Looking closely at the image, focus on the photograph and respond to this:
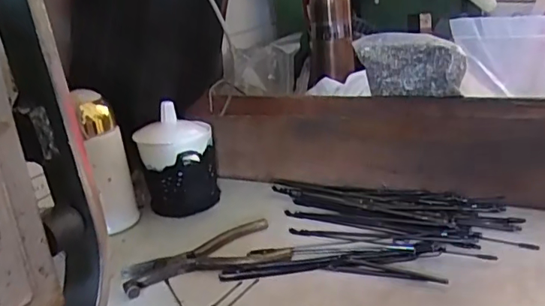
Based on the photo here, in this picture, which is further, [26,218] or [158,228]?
[158,228]

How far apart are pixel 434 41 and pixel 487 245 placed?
218 millimetres

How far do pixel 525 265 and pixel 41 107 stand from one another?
16.23 inches

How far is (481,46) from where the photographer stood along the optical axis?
0.582m

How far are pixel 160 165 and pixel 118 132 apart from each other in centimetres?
6.1

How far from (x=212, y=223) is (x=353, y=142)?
192mm

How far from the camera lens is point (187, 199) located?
61.7 cm

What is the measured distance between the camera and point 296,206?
1.977ft

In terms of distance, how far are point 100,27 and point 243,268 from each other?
33.1 cm

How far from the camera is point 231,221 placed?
0.606 m

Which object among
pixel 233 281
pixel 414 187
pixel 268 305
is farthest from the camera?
pixel 414 187

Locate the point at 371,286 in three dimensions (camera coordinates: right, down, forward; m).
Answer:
(0.085, 0.115, 0.450)

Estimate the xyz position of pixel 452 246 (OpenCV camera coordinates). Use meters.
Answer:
(0.167, 0.087, 0.486)

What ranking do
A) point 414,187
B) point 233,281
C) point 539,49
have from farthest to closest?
point 414,187
point 539,49
point 233,281

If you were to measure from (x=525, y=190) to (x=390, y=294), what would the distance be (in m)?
0.220

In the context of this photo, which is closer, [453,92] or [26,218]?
[26,218]

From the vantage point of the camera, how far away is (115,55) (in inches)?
24.24

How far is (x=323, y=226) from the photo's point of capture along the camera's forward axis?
1.829 feet

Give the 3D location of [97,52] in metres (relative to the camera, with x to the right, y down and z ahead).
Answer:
(-0.210, -0.121, 0.630)

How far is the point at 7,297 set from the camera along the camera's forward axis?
0.612 ft

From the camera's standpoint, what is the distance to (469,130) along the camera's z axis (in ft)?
1.855

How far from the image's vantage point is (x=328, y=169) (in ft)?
2.152

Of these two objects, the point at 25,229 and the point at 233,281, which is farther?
the point at 233,281
